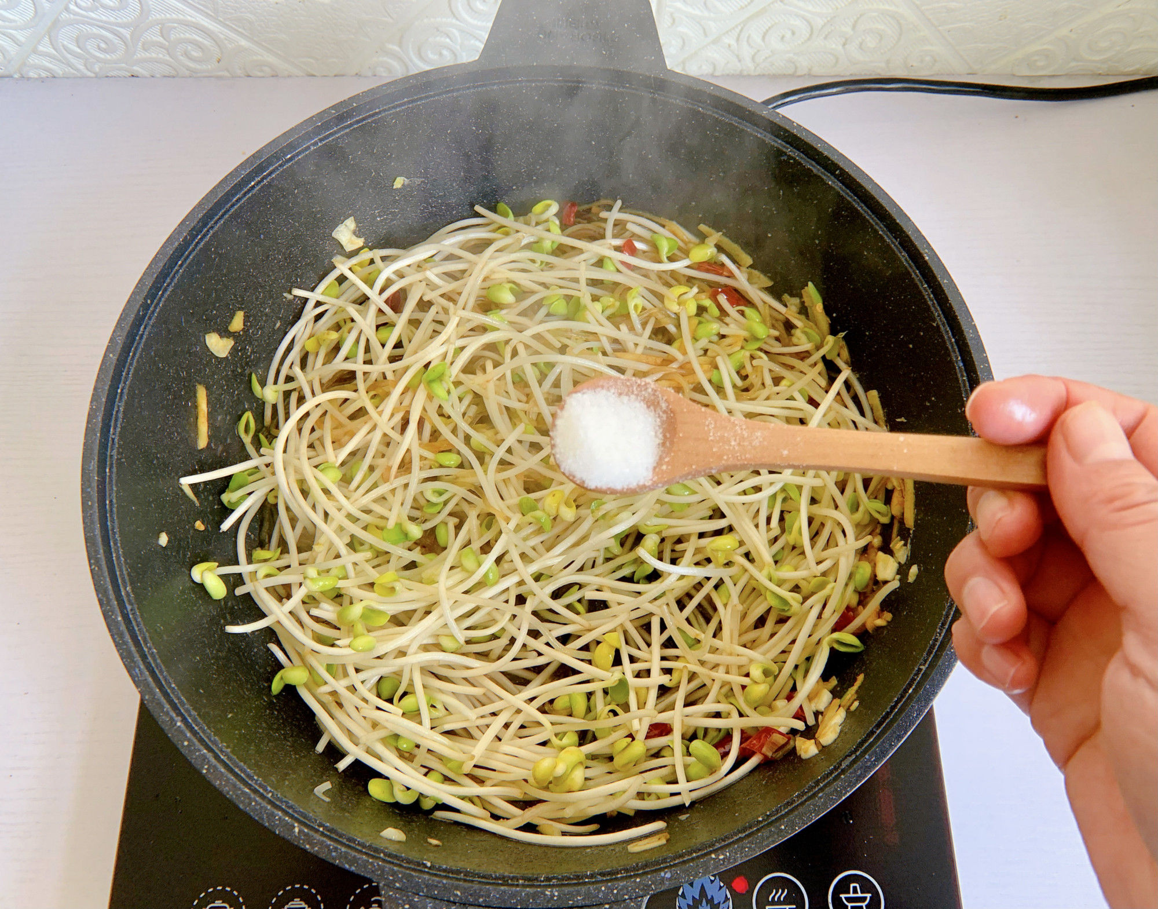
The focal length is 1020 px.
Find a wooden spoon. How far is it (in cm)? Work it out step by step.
Pixel: (801, 446)
Endpoints: (551, 429), (1044, 467)
Apparent span = √((1044 - 551)² + (467 - 429)²) = 494 px
True span ≈ 12.1 cm
Depth = focal length × true span / apparent span = 1020 × 12.1 / 494 = 25.0 cm
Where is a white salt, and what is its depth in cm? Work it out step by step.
Pixel: (605, 440)
Endpoints: (554, 421), (658, 458)
Apparent span = √((658 - 554)² + (458 - 421)²) = 110 px
True span ≈ 2.9 cm
Depth = focal length × true span / apparent span = 1020 × 2.9 / 110 = 26.9 cm
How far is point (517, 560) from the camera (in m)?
0.30
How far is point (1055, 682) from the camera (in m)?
0.26
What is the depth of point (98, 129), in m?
0.40
